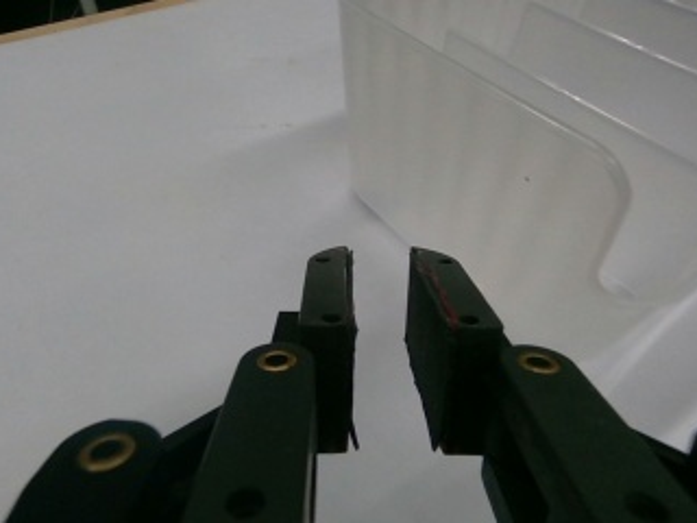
Please tell me the depth of the point at <482, 51> as seen from the camera. Measure in metres.
0.195 meters
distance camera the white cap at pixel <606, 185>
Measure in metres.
Can't see any white cap
What's the camera depth reading for the point at <268, 116> in metres?
0.261 meters
